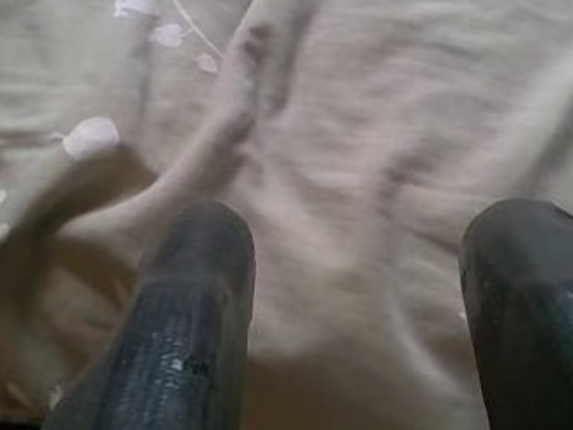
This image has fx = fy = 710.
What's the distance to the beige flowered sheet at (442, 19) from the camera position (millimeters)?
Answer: 314 mm
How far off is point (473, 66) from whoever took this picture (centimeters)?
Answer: 30.5 cm
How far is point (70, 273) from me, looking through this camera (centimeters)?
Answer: 28.5 cm
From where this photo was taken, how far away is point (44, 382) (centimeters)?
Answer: 29.5 cm
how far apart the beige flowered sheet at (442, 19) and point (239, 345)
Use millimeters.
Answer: 267 mm
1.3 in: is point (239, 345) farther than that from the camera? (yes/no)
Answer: yes
